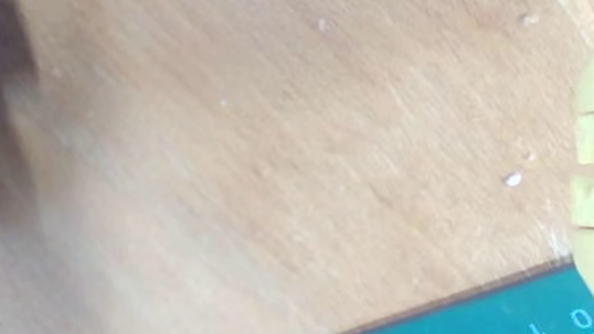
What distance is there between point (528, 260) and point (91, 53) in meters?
0.168

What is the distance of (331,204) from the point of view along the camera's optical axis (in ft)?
0.990

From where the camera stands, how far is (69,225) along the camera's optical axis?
13.12 inches

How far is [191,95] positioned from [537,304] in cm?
13.7

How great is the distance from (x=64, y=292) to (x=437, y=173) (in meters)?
0.169

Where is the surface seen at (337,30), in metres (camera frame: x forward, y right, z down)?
(0.274, 0.013, -0.044)

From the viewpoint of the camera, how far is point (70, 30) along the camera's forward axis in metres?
0.295

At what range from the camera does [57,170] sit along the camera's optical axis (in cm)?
32.2

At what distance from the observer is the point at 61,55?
0.984 feet

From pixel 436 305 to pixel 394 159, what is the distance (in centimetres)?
6.0

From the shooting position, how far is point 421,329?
0.314 metres

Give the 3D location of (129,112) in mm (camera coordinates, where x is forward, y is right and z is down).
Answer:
(303, -62, -21)

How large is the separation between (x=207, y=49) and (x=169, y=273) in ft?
0.327

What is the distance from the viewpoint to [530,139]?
27.7 cm

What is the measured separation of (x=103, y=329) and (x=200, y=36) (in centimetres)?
14.7

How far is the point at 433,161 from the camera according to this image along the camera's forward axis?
0.287 meters

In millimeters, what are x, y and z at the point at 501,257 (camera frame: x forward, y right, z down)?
(296, 67, 31)

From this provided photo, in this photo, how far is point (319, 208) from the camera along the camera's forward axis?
0.996 feet
